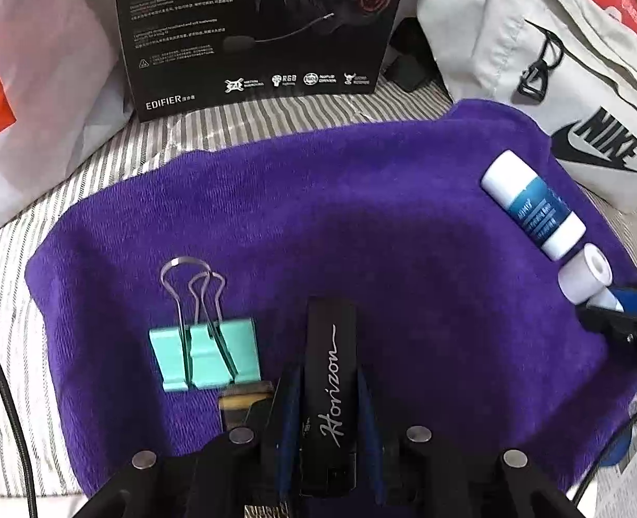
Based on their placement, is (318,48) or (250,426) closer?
(250,426)

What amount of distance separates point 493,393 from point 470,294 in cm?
5.4

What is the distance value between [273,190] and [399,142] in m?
0.083

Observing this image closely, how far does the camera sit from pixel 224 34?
0.598ft

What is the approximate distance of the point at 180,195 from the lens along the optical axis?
143 millimetres

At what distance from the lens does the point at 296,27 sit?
0.195 meters

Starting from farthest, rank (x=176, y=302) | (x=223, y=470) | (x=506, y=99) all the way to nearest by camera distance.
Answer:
(x=506, y=99) > (x=176, y=302) > (x=223, y=470)

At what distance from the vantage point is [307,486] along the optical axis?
0.086 metres

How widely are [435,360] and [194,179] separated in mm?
142

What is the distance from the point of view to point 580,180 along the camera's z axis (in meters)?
0.246

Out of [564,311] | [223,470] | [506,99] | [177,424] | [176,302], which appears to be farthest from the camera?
[506,99]

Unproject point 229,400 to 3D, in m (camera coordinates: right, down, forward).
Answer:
(-0.034, 0.052, 0.108)

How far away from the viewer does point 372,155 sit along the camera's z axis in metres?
0.180

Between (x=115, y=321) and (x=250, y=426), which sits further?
(x=115, y=321)

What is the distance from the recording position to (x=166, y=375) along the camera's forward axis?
0.110m

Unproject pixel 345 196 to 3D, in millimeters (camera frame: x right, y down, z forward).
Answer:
(15, -36, 179)

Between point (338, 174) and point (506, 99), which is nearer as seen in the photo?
point (338, 174)

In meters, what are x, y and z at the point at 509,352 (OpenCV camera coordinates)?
(0.100, 0.047, 0.140)

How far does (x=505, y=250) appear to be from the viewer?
17.7 cm

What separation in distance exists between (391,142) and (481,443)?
16.9 centimetres

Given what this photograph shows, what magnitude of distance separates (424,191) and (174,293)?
0.512ft

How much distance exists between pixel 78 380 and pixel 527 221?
25.1cm

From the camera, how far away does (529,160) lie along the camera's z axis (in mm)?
209
